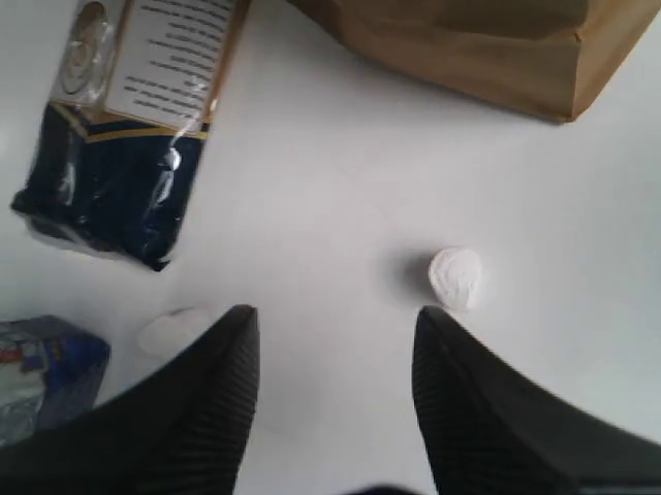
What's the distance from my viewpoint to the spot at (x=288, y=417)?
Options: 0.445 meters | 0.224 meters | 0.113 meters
0.224 meters
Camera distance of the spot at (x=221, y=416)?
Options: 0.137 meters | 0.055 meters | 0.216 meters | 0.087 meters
0.087 meters
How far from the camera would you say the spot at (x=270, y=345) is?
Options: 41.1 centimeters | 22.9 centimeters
22.9 centimeters
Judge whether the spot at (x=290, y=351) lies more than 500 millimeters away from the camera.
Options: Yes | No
No
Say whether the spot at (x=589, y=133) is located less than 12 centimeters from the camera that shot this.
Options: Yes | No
No
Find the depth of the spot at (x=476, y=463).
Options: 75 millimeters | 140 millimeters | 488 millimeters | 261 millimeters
75 millimeters
